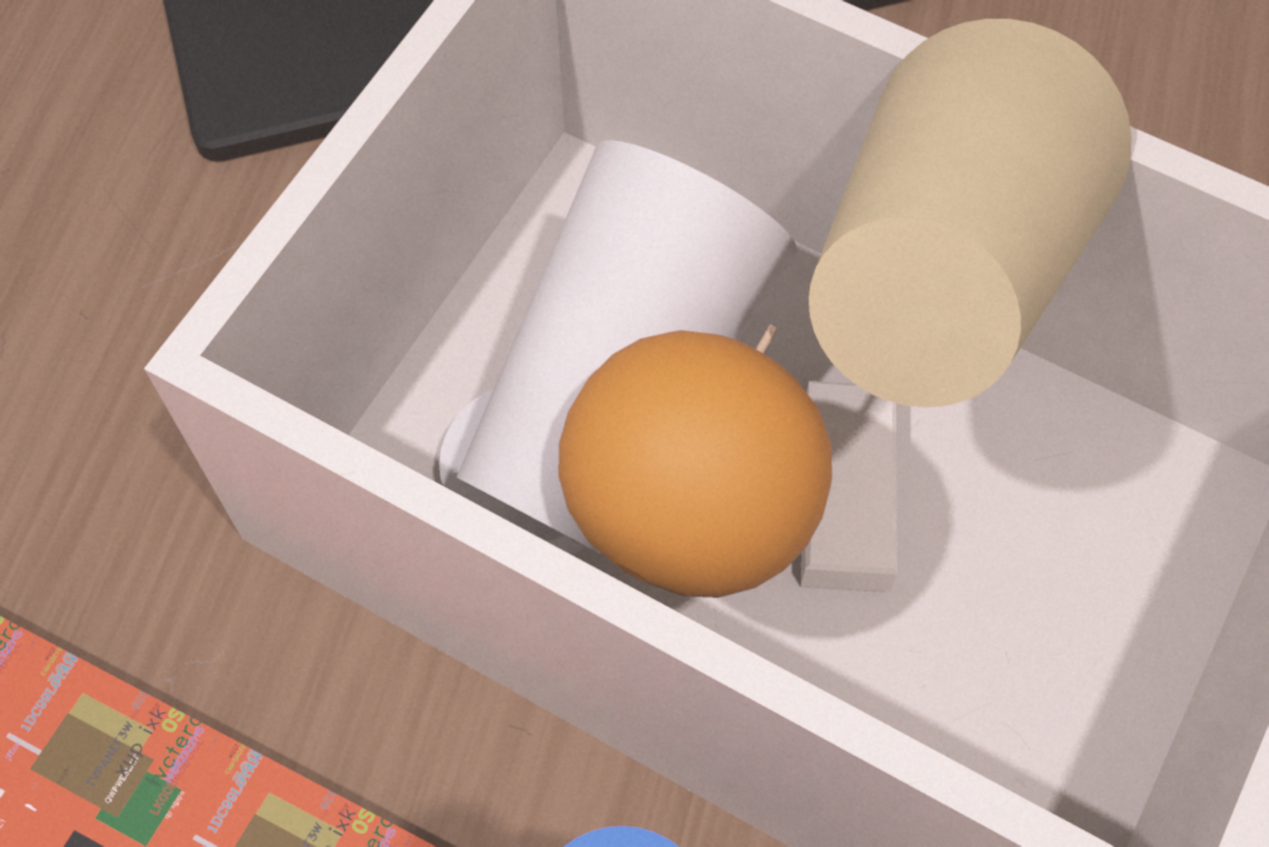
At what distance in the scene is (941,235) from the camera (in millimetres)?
380

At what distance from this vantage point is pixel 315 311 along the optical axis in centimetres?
48.6

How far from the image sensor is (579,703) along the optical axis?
486 mm

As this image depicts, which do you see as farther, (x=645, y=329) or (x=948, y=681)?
(x=948, y=681)

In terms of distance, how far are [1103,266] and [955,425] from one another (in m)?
0.078

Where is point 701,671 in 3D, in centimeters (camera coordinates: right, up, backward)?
(1.6, -6.0, -39.6)

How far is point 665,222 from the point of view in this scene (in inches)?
18.09

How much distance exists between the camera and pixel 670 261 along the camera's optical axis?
459 mm

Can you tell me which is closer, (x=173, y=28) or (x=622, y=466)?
(x=622, y=466)

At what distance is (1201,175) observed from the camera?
45.9 centimetres

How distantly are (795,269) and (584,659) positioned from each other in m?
0.195

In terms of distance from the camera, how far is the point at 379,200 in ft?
1.607

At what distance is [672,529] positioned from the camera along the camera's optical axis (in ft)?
1.321

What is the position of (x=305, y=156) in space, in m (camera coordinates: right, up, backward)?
(-0.121, 0.098, -0.606)

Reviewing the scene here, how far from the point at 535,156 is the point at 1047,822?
31.2 centimetres

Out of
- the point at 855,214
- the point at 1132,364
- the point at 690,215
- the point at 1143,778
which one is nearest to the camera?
the point at 855,214

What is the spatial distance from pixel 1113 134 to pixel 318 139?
0.297 metres
